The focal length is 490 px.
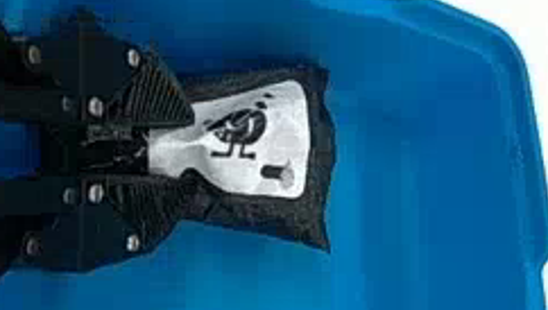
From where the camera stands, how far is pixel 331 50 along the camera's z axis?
23.8 cm

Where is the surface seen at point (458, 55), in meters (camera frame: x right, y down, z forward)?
(0.097, -0.053, 0.247)

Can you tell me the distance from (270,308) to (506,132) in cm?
15.0

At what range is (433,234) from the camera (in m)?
0.27

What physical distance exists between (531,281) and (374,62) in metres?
0.13

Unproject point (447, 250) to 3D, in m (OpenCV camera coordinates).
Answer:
(0.095, 0.052, 0.259)

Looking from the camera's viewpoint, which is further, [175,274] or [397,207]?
[397,207]

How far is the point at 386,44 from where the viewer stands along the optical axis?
235 millimetres

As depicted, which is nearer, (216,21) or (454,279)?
(216,21)

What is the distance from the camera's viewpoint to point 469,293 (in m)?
0.24

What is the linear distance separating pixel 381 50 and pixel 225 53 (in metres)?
0.08

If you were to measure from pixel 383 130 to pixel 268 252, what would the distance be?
0.326 ft

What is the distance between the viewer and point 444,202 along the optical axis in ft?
0.86

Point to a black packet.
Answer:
[311, 157]

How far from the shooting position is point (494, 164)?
24.2 cm

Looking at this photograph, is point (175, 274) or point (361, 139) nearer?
point (175, 274)

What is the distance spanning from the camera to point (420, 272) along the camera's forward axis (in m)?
0.27

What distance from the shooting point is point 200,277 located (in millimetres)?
237
